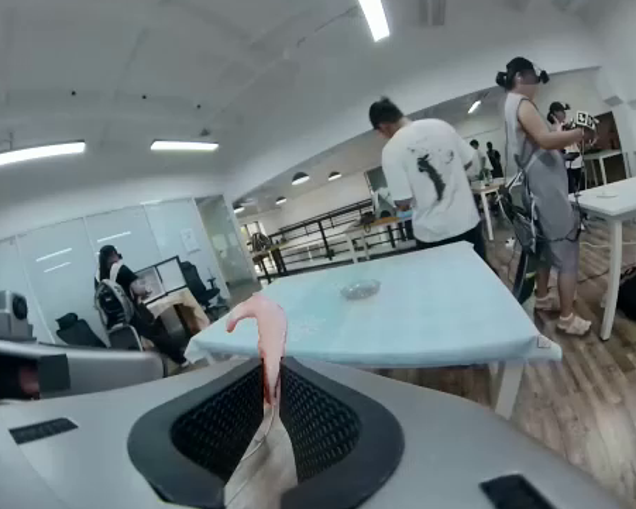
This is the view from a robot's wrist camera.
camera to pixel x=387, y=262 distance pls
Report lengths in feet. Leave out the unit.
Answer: 3.5
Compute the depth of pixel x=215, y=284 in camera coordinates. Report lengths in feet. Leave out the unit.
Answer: 11.7
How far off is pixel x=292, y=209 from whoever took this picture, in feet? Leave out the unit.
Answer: 19.6
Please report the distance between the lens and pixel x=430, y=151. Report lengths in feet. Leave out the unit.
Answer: 3.3
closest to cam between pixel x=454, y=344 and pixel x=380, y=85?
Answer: pixel x=454, y=344
